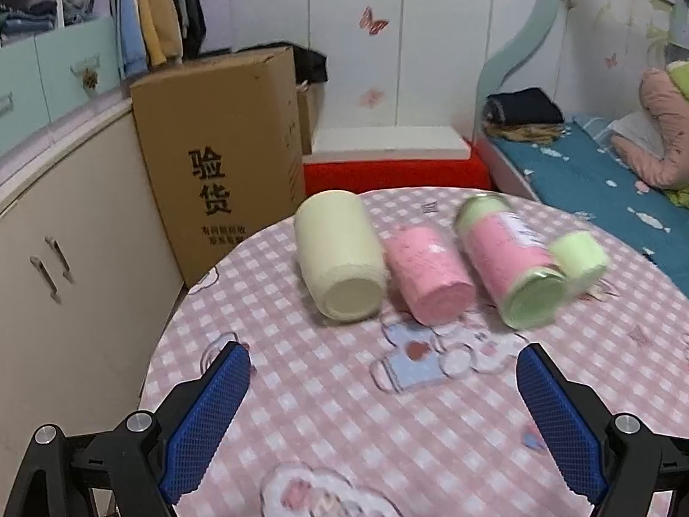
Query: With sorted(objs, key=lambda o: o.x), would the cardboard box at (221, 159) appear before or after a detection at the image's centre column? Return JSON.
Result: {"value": "before"}
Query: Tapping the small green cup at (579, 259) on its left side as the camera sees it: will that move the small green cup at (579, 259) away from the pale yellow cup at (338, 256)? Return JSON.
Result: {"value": "yes"}
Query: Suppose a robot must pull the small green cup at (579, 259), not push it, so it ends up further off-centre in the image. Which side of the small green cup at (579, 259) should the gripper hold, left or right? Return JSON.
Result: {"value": "right"}
